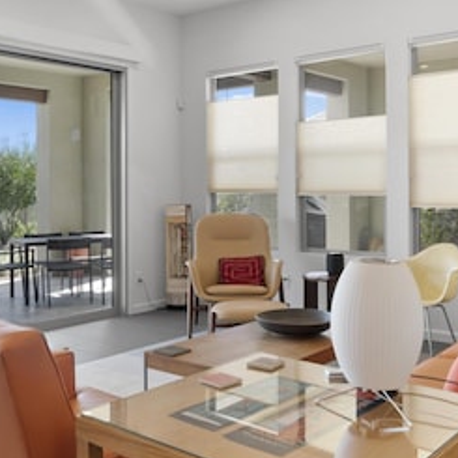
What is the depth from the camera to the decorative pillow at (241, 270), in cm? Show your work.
Edge pixels: (218, 270), (265, 270)
Real size across the view ≈ 38.2 cm
Size in pixels = 265 − 218 = 47 px
Focal length ≈ 660 px
Distance from the camera = focal length × real size / size in pixels = 660 × 38.2 / 47 = 536.4 cm
